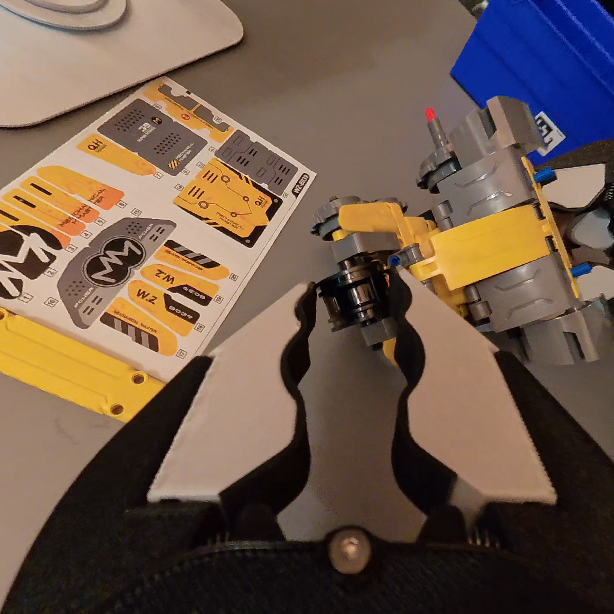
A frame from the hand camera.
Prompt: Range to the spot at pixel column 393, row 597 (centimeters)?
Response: around 4.5 centimeters

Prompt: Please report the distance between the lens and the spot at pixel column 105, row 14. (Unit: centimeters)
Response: around 28.0 centimeters

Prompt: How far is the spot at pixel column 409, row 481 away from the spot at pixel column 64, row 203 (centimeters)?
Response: around 23.4 centimeters

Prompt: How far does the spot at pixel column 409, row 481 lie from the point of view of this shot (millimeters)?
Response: around 71 millimeters

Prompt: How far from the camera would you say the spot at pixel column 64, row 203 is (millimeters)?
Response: around 225 millimeters

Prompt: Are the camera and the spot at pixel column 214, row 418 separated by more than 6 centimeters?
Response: yes

